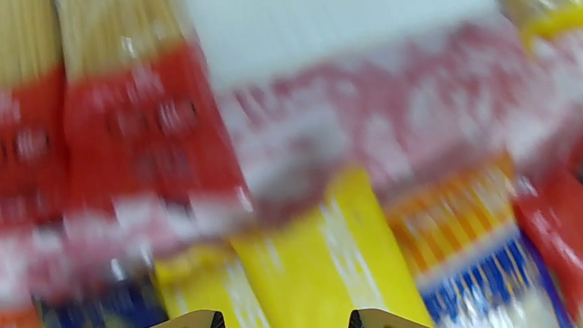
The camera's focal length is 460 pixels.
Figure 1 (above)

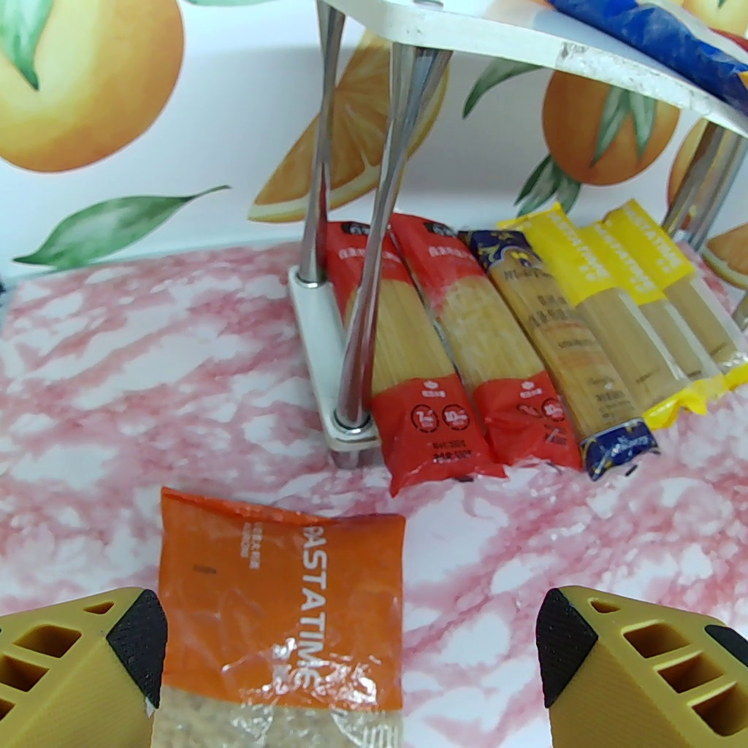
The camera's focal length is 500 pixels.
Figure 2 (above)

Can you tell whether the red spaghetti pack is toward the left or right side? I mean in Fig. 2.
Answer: right
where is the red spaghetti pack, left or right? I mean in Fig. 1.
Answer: left
